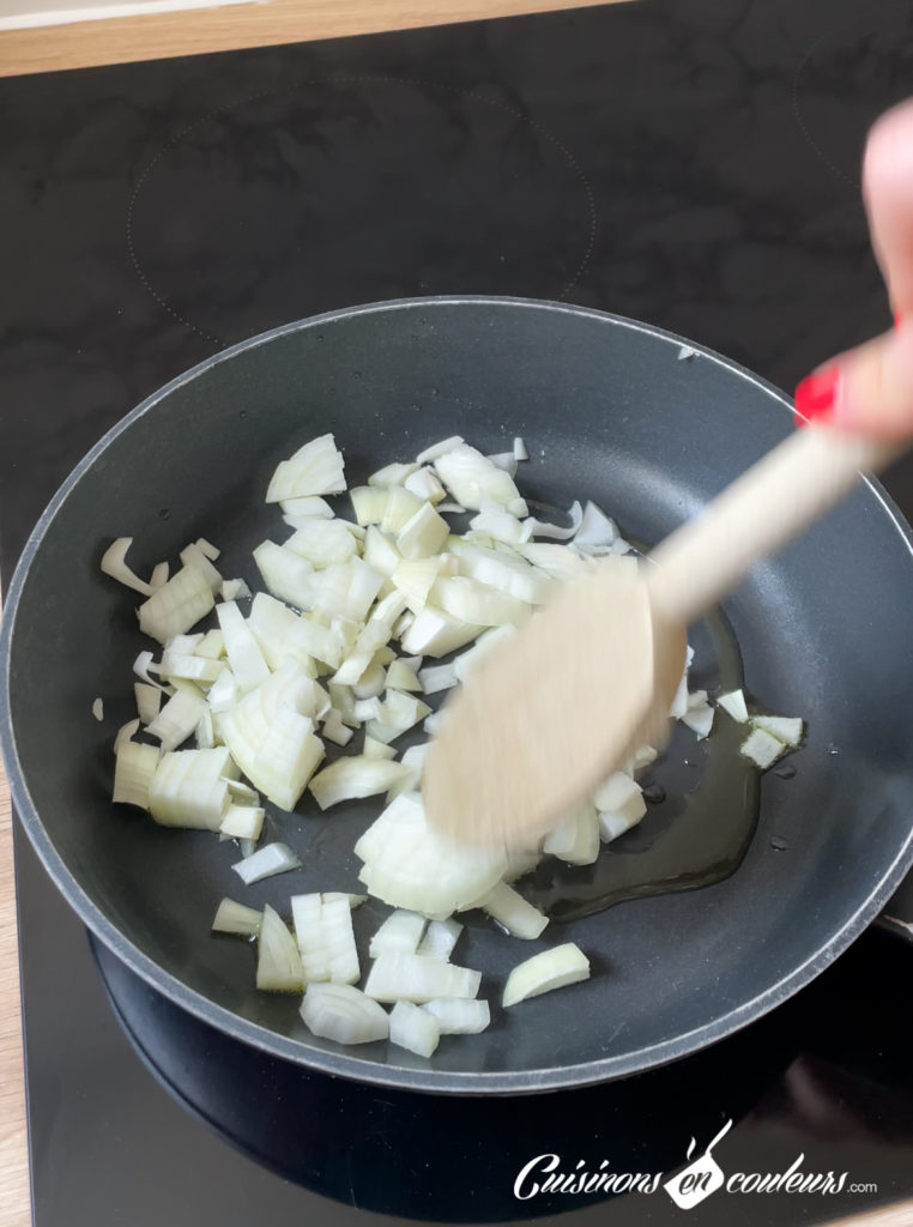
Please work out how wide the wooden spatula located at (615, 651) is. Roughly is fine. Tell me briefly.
Close to 5 centimeters.
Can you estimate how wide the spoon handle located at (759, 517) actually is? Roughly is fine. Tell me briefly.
roughly 2 centimeters
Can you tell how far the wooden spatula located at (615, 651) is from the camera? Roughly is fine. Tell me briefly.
Maybe 46 centimeters.
